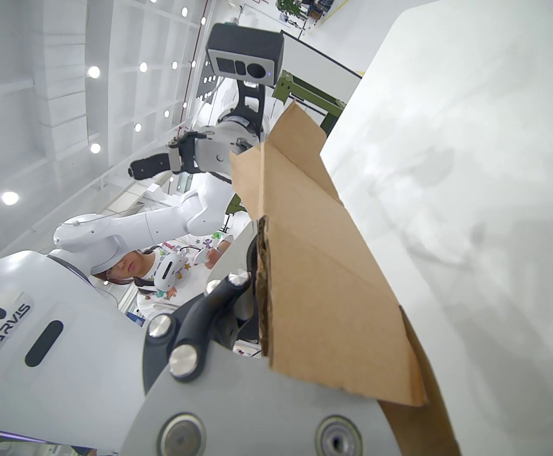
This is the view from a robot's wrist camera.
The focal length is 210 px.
distance from camera to the spot at pixel (426, 333): 6.8 in.
dist the spot at pixel (242, 291) to the spot at pixel (414, 161): 10.9 in.
distance camera to the spot at pixel (176, 212): 21.6 in.
the spot at pixel (107, 29) depth value: 130.2 in.
spatial distance the spot at pixel (191, 53) to the spot at pixel (426, 333): 294.2 in.
closer to camera (the spot at pixel (414, 161) vs the spot at pixel (191, 53)): The spot at pixel (414, 161).
